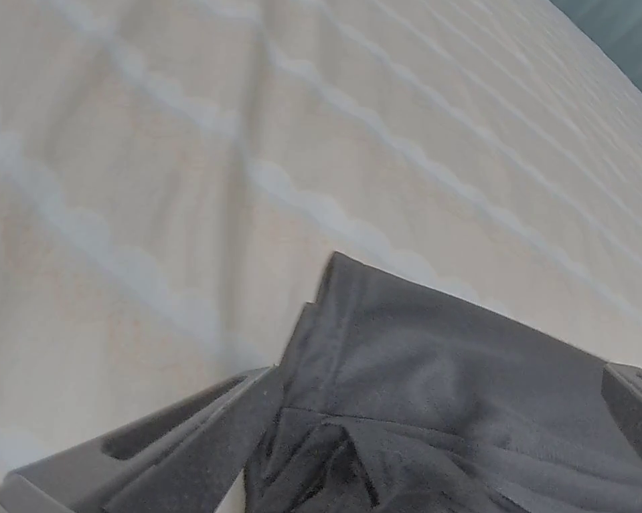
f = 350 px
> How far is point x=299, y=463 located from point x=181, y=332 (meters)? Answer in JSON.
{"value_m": 0.062}
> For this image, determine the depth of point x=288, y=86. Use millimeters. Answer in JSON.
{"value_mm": 194}
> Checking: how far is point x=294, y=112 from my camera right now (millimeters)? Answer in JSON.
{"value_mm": 189}
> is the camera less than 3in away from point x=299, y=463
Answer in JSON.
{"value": false}
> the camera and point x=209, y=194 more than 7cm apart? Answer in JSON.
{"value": true}
